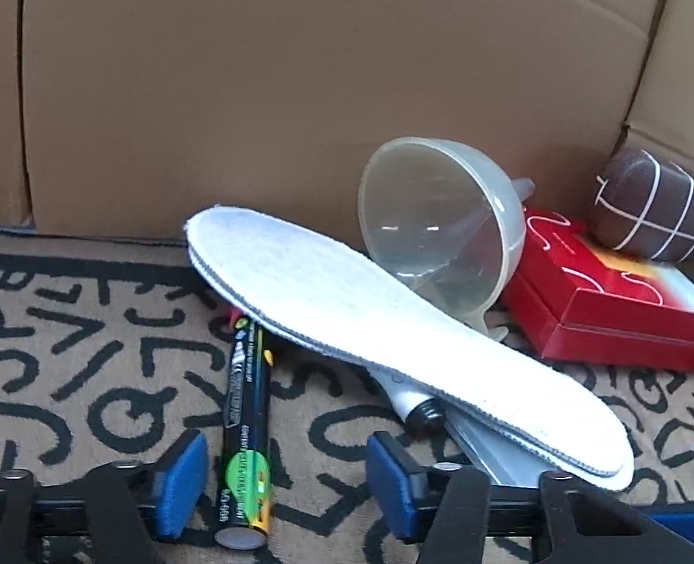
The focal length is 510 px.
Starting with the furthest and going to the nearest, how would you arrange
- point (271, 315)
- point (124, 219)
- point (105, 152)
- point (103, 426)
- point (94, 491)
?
1. point (124, 219)
2. point (105, 152)
3. point (271, 315)
4. point (103, 426)
5. point (94, 491)

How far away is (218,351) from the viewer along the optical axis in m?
0.21

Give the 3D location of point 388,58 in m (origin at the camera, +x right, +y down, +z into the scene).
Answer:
(0.023, -0.110, 0.234)

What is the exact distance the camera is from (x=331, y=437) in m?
0.18

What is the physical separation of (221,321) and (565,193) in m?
0.23

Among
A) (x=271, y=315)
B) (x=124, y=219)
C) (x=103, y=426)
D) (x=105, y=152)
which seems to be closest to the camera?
(x=103, y=426)

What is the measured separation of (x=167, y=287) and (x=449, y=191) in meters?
0.14

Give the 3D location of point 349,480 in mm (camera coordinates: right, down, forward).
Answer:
(2, 69, 168)

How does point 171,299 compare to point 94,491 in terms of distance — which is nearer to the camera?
point 94,491

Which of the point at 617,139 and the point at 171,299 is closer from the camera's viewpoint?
the point at 171,299

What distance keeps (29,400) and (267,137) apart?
16.3 centimetres

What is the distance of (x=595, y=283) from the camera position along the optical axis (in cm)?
22.7

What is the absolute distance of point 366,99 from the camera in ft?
0.80

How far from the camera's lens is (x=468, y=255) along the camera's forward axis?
0.25 metres

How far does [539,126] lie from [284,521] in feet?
0.81

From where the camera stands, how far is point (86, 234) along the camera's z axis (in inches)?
9.86

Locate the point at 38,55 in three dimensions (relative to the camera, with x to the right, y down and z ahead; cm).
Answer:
(-13.8, -10.9, 18.9)

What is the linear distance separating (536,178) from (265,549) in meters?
0.26

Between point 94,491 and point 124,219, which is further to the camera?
point 124,219

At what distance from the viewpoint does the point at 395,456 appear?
4.64 inches

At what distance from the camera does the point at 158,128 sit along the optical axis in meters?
0.23

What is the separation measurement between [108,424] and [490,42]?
0.818ft

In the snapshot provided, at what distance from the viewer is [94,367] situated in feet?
0.59
